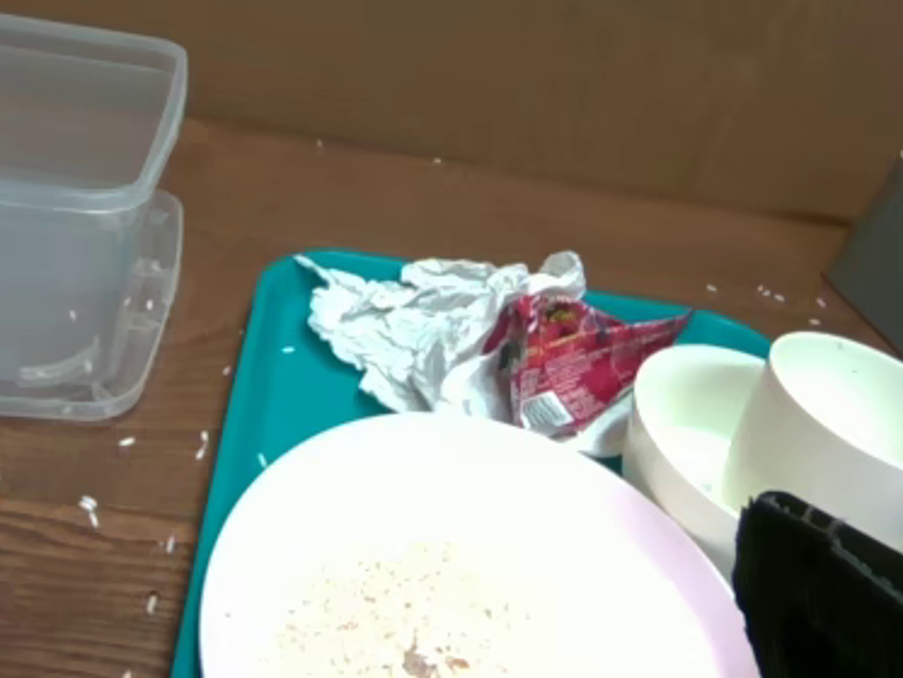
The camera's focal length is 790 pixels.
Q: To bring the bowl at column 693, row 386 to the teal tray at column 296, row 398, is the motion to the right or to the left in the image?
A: left
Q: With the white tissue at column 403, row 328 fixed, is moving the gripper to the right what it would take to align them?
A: yes
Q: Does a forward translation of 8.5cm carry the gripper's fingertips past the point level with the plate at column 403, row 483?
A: no
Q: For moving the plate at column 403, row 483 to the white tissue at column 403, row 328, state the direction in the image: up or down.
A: up
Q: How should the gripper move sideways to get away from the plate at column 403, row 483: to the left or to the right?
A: left
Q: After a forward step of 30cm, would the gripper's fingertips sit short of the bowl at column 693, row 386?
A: no
